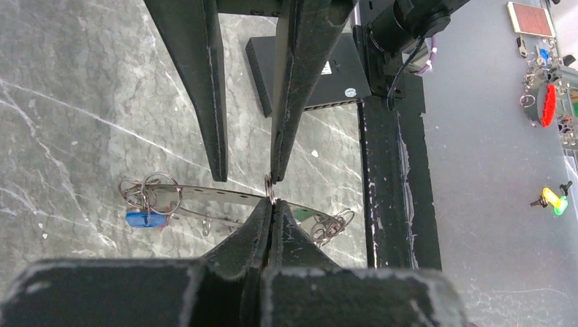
farther from viewpoint the spot at (475, 62) vs the spot at (38, 82)	The spot at (475, 62)
measured depth of the spot at (324, 233)	15.5 in
lens-to-spot at (110, 39) distance	14.0 in
lens-to-spot at (321, 176) distance	16.6 in
range to the spot at (442, 95)	21.4 in
